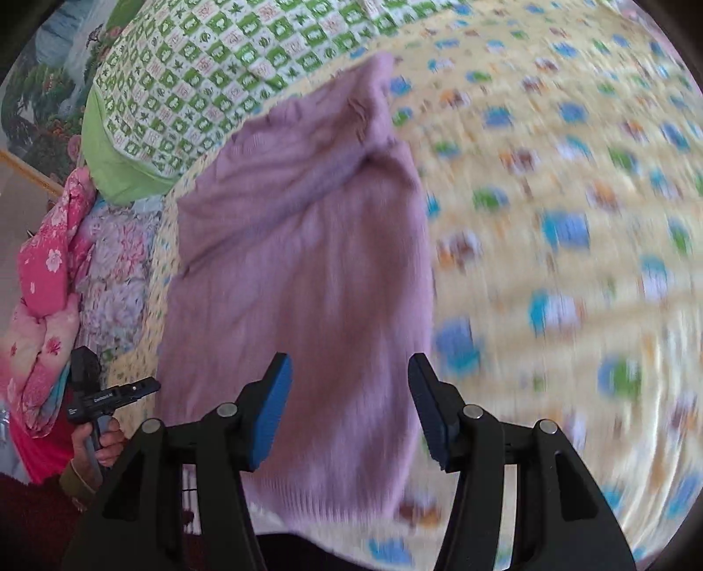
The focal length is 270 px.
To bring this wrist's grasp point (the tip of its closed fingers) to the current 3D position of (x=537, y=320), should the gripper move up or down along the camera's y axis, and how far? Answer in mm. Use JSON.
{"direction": "up", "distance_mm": 19}

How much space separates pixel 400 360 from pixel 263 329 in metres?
0.16

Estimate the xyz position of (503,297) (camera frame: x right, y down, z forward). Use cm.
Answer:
(9.1, 0.4, 14.0)

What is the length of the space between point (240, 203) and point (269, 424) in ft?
1.16

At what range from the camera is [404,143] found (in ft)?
0.75

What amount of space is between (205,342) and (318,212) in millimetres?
221

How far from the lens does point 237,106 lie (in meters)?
0.44

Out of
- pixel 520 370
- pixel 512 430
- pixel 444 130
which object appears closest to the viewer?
pixel 512 430

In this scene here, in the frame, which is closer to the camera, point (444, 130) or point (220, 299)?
point (444, 130)

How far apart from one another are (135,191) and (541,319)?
96.6 centimetres

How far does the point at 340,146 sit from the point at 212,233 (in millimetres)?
254

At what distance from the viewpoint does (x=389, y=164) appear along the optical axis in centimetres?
22.4

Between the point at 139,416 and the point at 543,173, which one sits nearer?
the point at 543,173

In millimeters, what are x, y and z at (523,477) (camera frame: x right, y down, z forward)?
(51, 55, 52)

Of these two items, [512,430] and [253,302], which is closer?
[512,430]

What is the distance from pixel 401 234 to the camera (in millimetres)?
186

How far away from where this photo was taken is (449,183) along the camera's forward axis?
0.644 feet

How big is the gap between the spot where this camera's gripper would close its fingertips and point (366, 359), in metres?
0.03

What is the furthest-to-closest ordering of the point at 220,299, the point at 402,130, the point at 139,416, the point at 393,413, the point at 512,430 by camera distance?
the point at 139,416 > the point at 220,299 > the point at 402,130 > the point at 393,413 > the point at 512,430

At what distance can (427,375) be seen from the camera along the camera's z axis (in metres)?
0.10

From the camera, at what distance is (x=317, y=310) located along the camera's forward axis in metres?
0.22

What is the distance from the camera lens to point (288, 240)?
0.30m

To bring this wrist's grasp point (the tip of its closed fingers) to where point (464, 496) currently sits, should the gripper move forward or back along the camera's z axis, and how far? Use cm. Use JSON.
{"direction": "back", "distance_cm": 8.4}

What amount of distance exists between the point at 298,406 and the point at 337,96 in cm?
37.0

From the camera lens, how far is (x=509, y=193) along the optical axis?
161 millimetres

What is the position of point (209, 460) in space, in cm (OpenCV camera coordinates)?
(-3.6, 4.5, 5.4)

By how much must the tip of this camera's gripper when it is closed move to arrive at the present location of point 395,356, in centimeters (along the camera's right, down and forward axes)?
(2.6, 0.2, 2.2)
